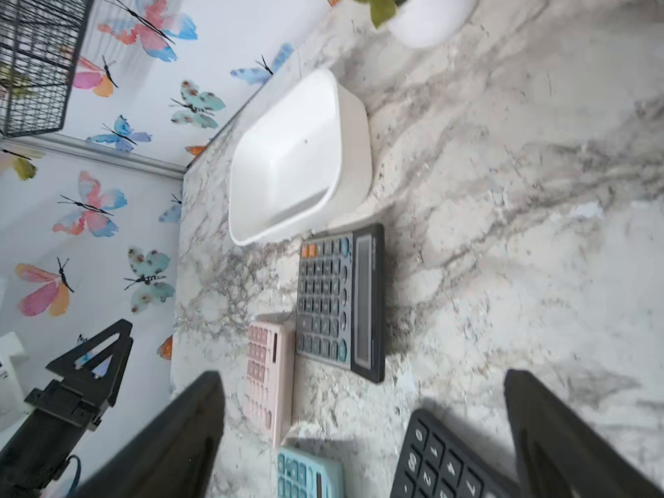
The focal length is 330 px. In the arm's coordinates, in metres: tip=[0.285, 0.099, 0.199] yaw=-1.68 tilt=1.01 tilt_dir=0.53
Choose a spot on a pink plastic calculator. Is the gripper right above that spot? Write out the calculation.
Pink plastic calculator: at (269, 337)
Spot straight below the gripper: (551, 345)
Gap right in the picture ≈ -0.319 m
Gap up in the picture ≈ -0.012 m (as if seen from straight overhead; perspective puts the point's pixel above the landing spot)
Picture right, in the arm's axes = (cos(yaw), sin(yaw)) = (cos(-1.68), sin(-1.68)) = (-0.109, -0.994)
Picture up, in the arm's axes = (-sin(yaw), cos(yaw)) = (0.994, -0.109)
Move = gap right * picture right + gap up * picture up = -0.319 * (-0.109, -0.994) + (-0.012) * (0.994, -0.109) = (0.023, 0.318) m
New position = tip + move = (0.285, 0.099) + (0.023, 0.318) = (0.308, 0.417) m
Length of the move = sqrt(0.023^2 + 0.318^2) = 0.319 m
Lined up (within 0.02 m)? 0.319 >= 0.02, so no
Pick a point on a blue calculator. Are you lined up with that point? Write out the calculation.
Blue calculator: at (309, 475)
Spot straight below the gripper: (551, 345)
Gap right in the picture ≈ -0.234 m
Gap up in the picture ≈ -0.129 m
Picture right, in the arm's axes = (cos(yaw), sin(yaw)) = (cos(-1.68), sin(-1.68)) = (-0.109, -0.994)
Picture up, in the arm's axes = (-sin(yaw), cos(yaw)) = (0.994, -0.109)
Move = gap right * picture right + gap up * picture up = -0.234 * (-0.109, -0.994) + (-0.129) * (0.994, -0.109) = (-0.103, 0.247) m
New position = tip + move = (0.285, 0.099) + (-0.103, 0.247) = (0.182, 0.346) m
Length of the move = sqrt((-0.103)^2 + 0.247^2) = 0.268 m
Lined up (within 0.02 m)? 0.268 >= 0.02, so no
